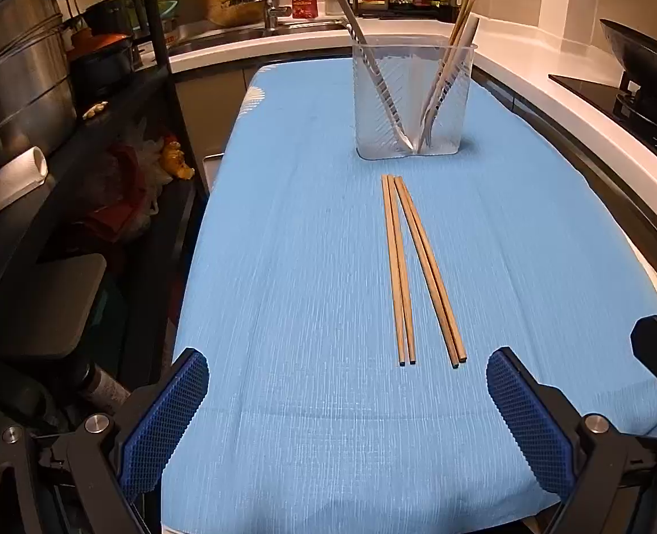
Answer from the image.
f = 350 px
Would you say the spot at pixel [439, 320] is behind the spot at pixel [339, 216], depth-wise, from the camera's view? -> no
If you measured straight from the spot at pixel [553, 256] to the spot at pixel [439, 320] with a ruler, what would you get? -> 15.3 centimeters
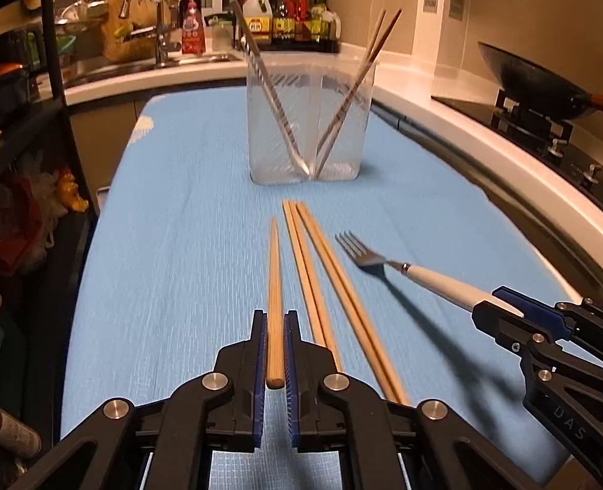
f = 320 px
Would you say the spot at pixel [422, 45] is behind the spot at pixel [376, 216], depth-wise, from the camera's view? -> yes
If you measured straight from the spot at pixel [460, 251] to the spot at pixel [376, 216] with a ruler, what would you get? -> 10.0 centimeters
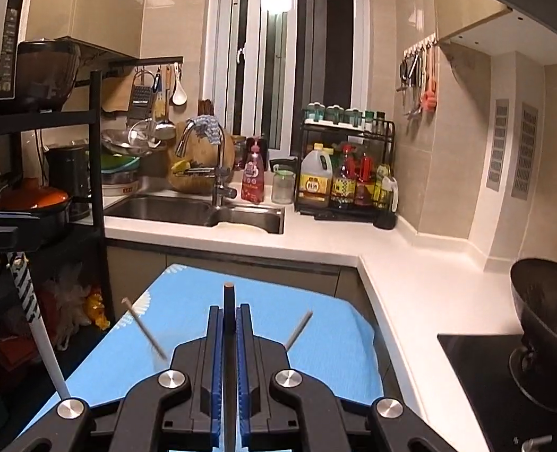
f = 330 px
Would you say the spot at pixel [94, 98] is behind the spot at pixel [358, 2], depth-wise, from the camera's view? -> no
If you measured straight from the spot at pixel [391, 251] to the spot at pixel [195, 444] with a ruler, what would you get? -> 103.2 centimeters
